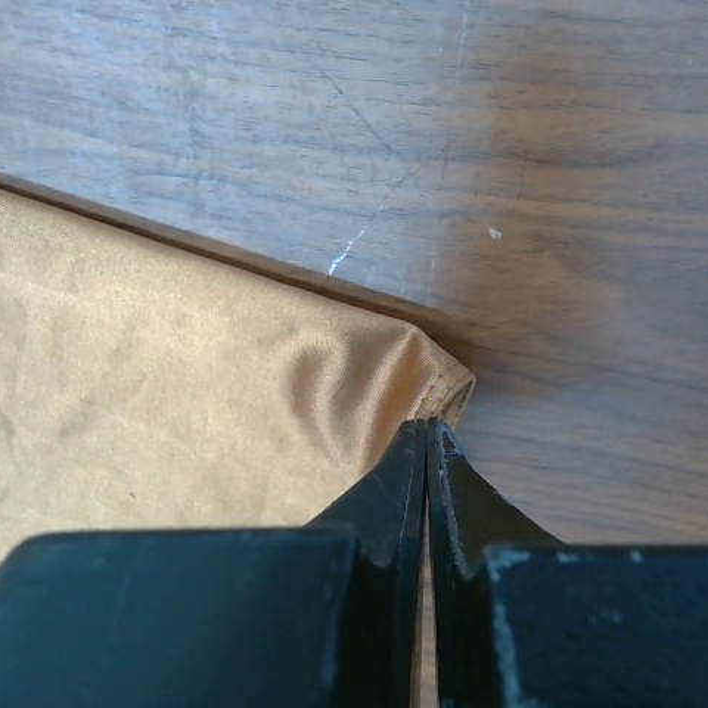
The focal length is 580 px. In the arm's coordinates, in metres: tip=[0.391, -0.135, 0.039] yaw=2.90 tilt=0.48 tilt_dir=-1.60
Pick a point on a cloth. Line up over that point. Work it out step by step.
Cloth: at (140, 384)
Where the gripper would land: (435, 397)
Gap right in the picture ≈ -0.098 m
Gap up in the picture ≈ -0.005 m, after correcting for the viewing angle (in raw pixels, the point is above the landing spot)
Picture right, in the arm's axes = (cos(yaw), sin(yaw)) = (cos(2.90), sin(2.90)) = (-0.971, 0.239)
Picture up, in the arm's axes = (-sin(yaw), cos(yaw)) = (-0.239, -0.971)
Move = gap right × picture right + gap up × picture up = -0.098 × (-0.971, 0.239) + (-0.005) × (-0.239, -0.971) = (0.096, -0.019) m
New position = tip + move = (0.391, -0.135) + (0.096, -0.019) = (0.487, -0.154) m
Distance to move = √(0.096² + (-0.019)²) = 0.098 m
Already lined up (within 0.02 m)? 0.098 ≥ 0.02, so no
